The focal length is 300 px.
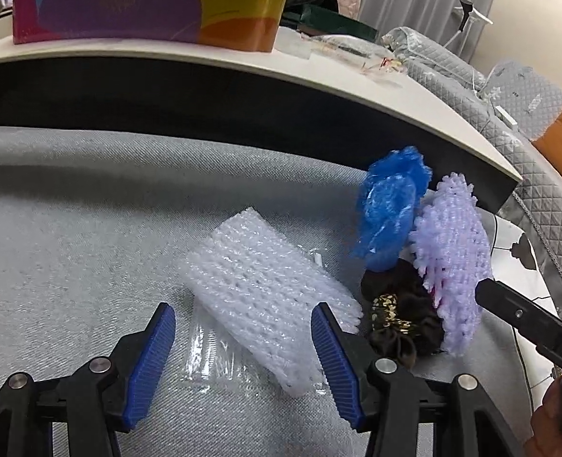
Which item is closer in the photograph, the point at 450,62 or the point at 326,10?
the point at 326,10

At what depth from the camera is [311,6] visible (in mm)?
390

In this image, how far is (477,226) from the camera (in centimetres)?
18.2

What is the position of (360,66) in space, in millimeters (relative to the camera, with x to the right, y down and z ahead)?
(87, -167, 268)

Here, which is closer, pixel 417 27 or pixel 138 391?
pixel 138 391

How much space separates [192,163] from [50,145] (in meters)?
0.124

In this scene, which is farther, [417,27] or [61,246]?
[417,27]

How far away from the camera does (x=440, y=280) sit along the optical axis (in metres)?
0.137

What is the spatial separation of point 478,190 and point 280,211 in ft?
0.672

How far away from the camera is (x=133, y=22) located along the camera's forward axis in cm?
15.7

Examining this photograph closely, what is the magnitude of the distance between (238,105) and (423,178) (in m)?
0.124

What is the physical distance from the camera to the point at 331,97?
184mm

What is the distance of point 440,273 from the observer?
0.137 m

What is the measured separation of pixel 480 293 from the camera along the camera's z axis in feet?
0.497

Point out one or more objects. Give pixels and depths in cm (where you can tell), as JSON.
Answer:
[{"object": "dark crumpled wrapper", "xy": [402, 319], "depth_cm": 15.0}, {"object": "white foam net", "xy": [268, 290]}, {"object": "white table", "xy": [387, 89]}, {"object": "purple foam net", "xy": [455, 257]}, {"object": "grey mat", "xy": [52, 257], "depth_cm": 13.7}, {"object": "clear wrapper", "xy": [210, 352]}]

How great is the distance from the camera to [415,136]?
0.206 m

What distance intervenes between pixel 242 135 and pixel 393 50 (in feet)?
5.287

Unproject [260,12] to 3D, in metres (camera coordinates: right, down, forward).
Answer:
(-0.009, -0.156, 0.172)
